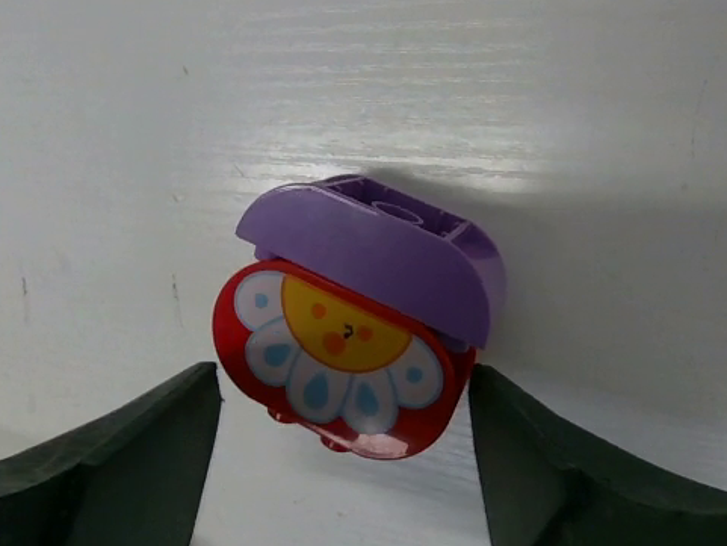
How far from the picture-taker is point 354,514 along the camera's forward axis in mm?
182

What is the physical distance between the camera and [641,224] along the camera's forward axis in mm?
140

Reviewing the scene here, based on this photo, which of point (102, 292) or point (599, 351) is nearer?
point (599, 351)

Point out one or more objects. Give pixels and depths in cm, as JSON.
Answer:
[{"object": "purple rounded brick", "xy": [375, 247], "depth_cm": 12.2}]

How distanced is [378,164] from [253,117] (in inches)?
1.51

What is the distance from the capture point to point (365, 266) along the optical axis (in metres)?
0.123

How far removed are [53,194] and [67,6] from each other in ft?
0.187

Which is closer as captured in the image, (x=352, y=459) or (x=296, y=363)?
(x=296, y=363)

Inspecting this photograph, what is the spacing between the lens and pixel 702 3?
0.418 feet

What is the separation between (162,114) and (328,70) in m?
0.053

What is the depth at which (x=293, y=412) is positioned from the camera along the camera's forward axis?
0.137m

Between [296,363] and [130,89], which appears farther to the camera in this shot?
[130,89]

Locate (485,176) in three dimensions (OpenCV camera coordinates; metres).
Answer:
(0.030, -0.024, 0.149)

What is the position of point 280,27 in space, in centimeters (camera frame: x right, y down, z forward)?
(-2.2, -6.4, 15.8)

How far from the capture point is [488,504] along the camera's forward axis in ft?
0.397

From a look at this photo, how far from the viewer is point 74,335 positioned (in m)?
0.203

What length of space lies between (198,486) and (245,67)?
0.357 feet

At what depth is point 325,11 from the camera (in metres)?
0.153
